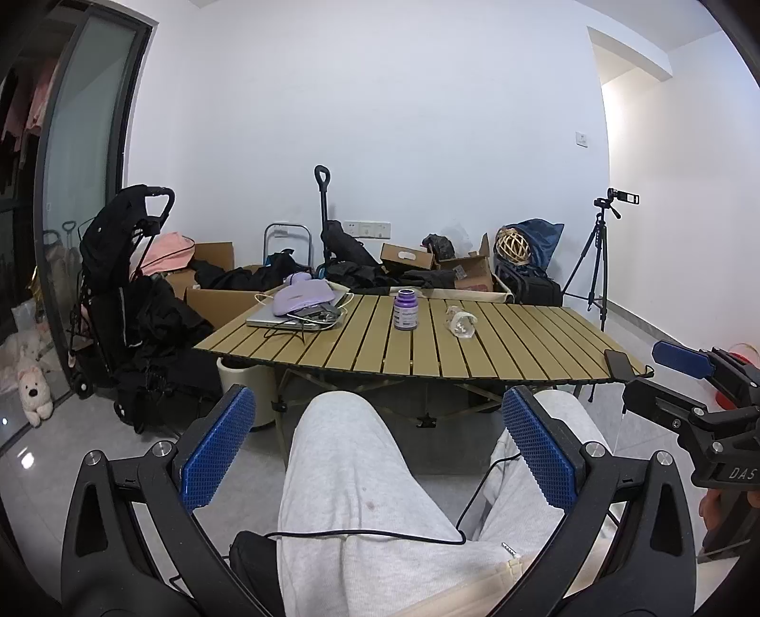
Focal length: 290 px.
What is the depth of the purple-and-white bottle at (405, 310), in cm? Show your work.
Actual size ≈ 11.3 cm
Endpoints: (405, 289), (405, 330)
Size in the image = 330 - 289 = 41 px
Distance from the camera = focal length × actual size / size in the image = 290 × 11.3 / 41 = 79.9 cm
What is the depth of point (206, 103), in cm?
130.7
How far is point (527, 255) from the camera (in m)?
1.323
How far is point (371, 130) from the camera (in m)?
1.366
